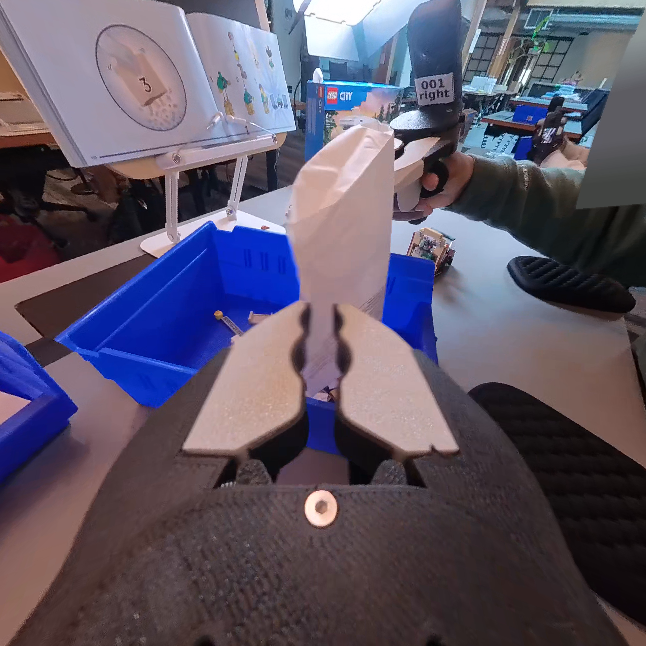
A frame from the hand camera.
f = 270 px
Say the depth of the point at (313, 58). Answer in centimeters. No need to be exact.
The point at (313, 58) sits about 65 centimeters away.
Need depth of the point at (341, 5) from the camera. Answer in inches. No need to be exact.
Estimated at 25 inches.
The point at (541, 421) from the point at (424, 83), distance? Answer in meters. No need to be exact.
roughly 0.37 meters
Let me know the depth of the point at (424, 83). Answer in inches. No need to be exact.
Roughly 11 inches from the viewpoint.
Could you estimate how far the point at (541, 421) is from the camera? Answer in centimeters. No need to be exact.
I'd estimate 27 centimeters.
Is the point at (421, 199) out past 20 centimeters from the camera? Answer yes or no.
yes
